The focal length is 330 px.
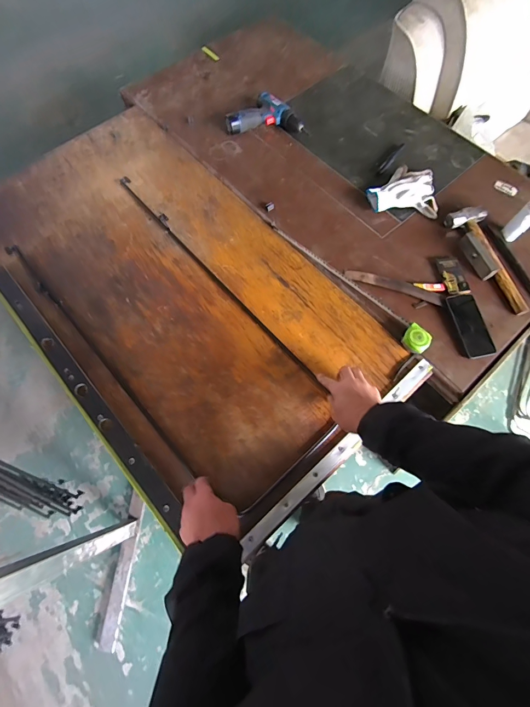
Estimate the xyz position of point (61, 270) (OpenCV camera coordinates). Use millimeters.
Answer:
(-525, -214, 852)

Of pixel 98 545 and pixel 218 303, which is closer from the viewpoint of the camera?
pixel 218 303

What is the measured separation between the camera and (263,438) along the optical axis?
707 millimetres

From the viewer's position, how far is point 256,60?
111.5 cm

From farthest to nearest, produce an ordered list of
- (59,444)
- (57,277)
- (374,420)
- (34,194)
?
(59,444) → (34,194) → (57,277) → (374,420)

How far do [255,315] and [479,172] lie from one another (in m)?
0.767

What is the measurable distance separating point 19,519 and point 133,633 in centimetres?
63.1

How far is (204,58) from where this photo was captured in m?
1.165

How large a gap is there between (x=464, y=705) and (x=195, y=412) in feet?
2.029

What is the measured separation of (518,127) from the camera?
156.8 cm

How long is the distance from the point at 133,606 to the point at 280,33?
2087 mm

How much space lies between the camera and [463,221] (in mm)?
872

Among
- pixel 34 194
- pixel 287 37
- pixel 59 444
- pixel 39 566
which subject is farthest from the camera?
pixel 59 444

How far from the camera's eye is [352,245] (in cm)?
87.1

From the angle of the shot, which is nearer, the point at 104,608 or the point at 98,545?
the point at 98,545

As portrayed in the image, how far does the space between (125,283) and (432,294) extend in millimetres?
764

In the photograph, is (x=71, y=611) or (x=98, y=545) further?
(x=71, y=611)

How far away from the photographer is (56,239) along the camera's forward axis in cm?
88.7

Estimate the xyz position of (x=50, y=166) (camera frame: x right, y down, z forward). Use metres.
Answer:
(-0.626, -0.544, 0.966)

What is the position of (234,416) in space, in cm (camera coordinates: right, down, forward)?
(-6.6, 13.8, 72.2)

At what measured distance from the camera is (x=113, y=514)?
1.334 meters

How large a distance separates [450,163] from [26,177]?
4.031 ft

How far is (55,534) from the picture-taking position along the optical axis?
1.321m
